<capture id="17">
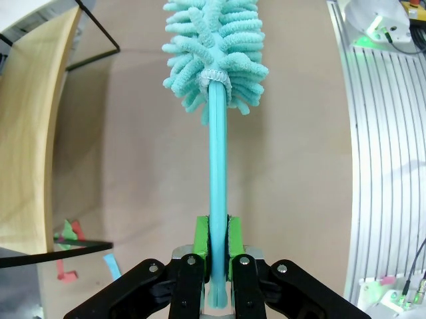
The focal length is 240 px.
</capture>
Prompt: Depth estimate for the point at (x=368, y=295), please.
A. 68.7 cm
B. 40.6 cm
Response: B

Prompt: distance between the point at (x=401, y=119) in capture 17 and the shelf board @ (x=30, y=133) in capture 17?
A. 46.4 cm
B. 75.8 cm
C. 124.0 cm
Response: B

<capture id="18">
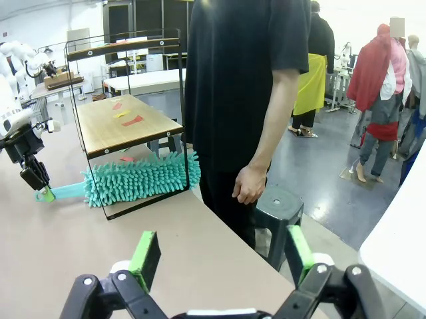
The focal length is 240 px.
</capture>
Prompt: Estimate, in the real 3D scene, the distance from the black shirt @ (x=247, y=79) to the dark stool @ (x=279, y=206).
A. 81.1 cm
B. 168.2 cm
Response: A

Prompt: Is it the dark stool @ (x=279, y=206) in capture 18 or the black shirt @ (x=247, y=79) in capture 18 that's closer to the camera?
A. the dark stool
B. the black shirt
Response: B

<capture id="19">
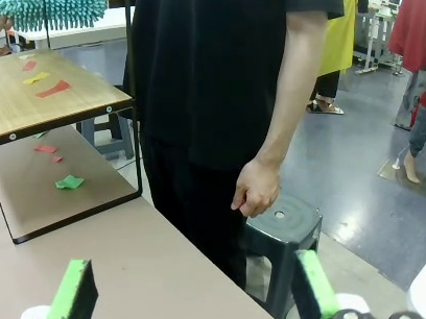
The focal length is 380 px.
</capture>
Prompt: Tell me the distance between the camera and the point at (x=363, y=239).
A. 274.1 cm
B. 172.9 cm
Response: B

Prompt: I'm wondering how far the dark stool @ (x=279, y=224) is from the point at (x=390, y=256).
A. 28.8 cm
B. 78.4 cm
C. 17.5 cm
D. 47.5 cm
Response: B

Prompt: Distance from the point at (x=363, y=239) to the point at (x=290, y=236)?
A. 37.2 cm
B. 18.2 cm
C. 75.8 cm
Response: C

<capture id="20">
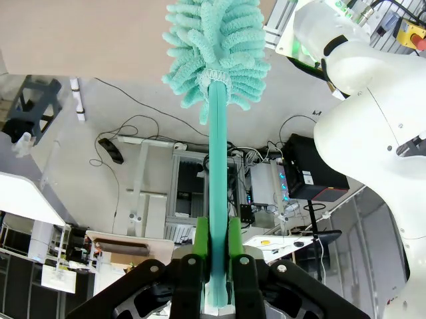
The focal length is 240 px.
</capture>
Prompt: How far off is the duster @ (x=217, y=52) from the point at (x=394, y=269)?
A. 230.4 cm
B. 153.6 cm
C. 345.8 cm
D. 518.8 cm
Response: C

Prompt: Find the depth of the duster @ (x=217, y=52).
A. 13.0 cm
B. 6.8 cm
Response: A

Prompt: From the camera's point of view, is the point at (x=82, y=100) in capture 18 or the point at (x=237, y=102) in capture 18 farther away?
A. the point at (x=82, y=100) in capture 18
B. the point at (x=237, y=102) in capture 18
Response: A

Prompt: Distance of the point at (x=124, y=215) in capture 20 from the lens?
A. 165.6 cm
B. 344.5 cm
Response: B

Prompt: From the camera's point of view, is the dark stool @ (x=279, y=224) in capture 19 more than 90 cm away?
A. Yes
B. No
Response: A

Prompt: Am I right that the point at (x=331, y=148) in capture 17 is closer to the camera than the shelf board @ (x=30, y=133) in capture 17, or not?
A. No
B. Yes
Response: A

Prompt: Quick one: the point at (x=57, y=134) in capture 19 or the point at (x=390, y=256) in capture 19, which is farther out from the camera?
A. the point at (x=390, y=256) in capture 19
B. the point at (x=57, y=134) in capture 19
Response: A

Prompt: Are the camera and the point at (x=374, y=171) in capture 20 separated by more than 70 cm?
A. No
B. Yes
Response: A

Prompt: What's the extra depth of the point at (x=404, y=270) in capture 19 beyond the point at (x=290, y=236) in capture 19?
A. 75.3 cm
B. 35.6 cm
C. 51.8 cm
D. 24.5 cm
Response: B

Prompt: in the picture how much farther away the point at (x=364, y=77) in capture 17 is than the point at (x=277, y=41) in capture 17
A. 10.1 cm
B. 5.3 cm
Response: A

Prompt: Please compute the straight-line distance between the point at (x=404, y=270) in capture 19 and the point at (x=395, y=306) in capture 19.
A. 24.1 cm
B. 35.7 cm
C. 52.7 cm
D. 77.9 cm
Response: A

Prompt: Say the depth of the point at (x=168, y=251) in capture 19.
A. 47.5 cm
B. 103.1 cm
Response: A

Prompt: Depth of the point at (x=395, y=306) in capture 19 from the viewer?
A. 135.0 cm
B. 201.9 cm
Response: A

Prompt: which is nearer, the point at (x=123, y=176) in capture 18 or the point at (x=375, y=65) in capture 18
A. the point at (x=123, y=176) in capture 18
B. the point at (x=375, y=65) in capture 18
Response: A

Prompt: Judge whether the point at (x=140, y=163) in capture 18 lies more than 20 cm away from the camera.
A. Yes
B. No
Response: A

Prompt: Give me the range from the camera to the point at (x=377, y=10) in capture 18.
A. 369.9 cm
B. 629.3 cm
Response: A

